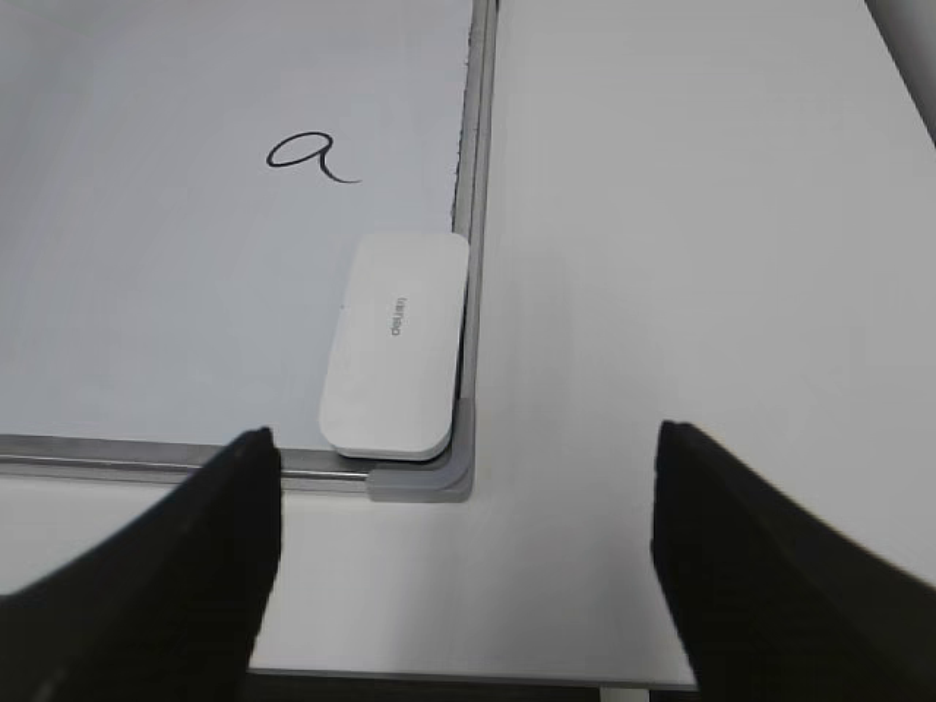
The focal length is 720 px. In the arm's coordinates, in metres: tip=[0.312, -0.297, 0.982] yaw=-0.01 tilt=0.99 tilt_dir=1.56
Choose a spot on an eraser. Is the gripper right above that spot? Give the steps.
Eraser: at (395, 347)
Spot straight below the gripper: (456, 657)
Gap right in the picture ≈ -0.027 m
Gap up in the picture ≈ 0.134 m
Picture right, in the arm's axes = (cos(yaw), sin(yaw)) = (cos(-0.01), sin(-0.01)) = (1.000, -0.010)
Picture up, in the arm's axes = (-sin(yaw), cos(yaw)) = (0.010, 1.000)
Move = gap right × picture right + gap up × picture up = -0.027 × (1.000, -0.010) + 0.134 × (0.010, 1.000) = (-0.026, 0.134) m
Goal = tip + move = (0.312, -0.297) + (-0.026, 0.134) = (0.286, -0.163) m
Length of the move = √((-0.026)² + 0.134²) = 0.136 m
Lined up (within 0.02 m)? 0.136 ≥ 0.02, so no
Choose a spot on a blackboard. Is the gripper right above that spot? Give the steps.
Blackboard: at (176, 291)
Spot straight below the gripper: (456, 657)
Gap right in the picture ≈ -0.156 m
Gap up in the picture ≈ 0.193 m
Picture right, in the arm's axes = (cos(yaw), sin(yaw)) = (cos(-0.01), sin(-0.01)) = (1.000, -0.010)
Picture up, in the arm's axes = (-sin(yaw), cos(yaw)) = (0.010, 1.000)
Move = gap right × picture right + gap up × picture up = -0.156 × (1.000, -0.010) + 0.193 × (0.010, 1.000) = (-0.154, 0.195) m
Goal = tip + move = (0.312, -0.297) + (-0.154, 0.195) = (0.158, -0.102) m
Length of the move = √((-0.154)² + 0.195²) = 0.248 m
Lined up (within 0.02 m)? 0.248 ≥ 0.02, so no
